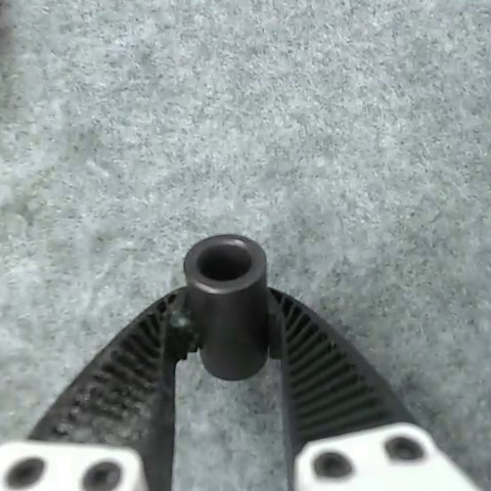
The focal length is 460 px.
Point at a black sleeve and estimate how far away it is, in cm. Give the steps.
Location: (227, 302)
Endpoints: (188, 308), (268, 306)
Size in the image = √((268 - 188)² + (308 - 306)²) = 80 px
Real size ≈ 1.9 cm
Depth = focal length × real size / size in the image = 460 × 1.9 / 80 = 10.9 cm
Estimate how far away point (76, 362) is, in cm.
13.8
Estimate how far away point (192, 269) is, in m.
0.11
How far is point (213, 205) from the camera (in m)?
0.15
